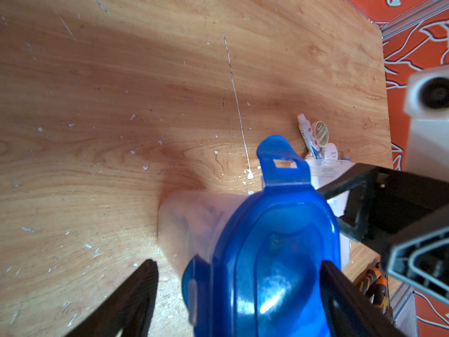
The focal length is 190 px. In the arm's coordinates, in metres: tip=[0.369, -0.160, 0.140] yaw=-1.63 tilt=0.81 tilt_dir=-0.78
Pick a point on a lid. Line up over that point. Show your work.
Lid: pixel (274, 262)
Spot straight below the gripper: (241, 269)
Gap right in the picture ≈ 0.006 m
Gap up in the picture ≈ 0.007 m
Picture right, in the arm's axes = (cos(yaw), sin(yaw)) = (cos(-1.63), sin(-1.63)) = (-0.059, -0.998)
Picture up, in the arm's axes = (-sin(yaw), cos(yaw)) = (0.998, -0.059)
Move = gap right × picture right + gap up × picture up = 0.006 × (-0.059, -0.998) + 0.007 × (0.998, -0.059) = (0.007, -0.006) m
New position = tip + move = (0.369, -0.160) + (0.007, -0.006) = (0.376, -0.166) m
Distance to move = √(0.007² + (-0.006)²) = 0.009 m
Lined up before the move (within 0.02 m)? 0.009 < 0.02, so yes
